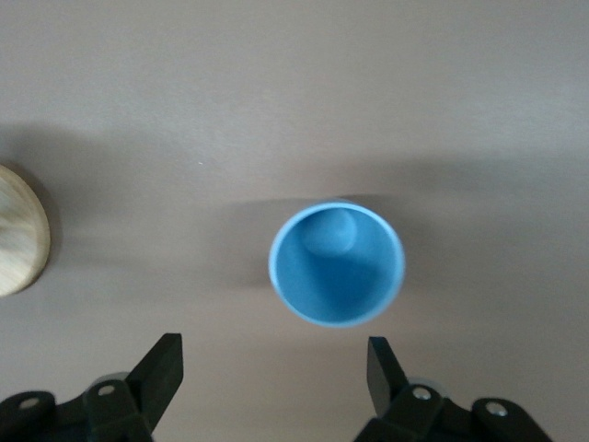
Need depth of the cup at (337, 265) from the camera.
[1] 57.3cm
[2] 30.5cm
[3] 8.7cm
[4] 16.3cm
2
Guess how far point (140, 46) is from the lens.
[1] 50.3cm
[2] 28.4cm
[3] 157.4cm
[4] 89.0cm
2
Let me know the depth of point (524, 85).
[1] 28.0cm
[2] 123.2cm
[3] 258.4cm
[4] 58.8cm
1
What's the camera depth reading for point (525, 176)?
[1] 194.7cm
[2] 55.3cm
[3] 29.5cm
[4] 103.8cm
3
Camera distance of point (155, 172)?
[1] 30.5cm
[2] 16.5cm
1
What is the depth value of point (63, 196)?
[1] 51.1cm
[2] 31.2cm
2
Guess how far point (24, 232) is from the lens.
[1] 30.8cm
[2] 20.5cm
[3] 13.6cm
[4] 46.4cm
1
